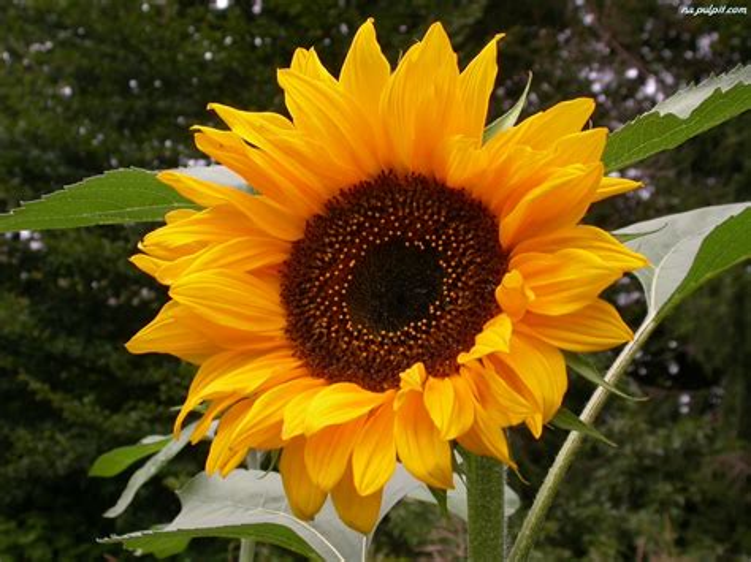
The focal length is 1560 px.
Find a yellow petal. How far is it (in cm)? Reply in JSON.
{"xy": [422, 105], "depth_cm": 60.7}
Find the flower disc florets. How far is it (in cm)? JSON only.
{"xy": [392, 281], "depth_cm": 67.6}
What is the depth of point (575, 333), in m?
0.570
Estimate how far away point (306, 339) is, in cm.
65.2
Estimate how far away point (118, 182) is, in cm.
62.1
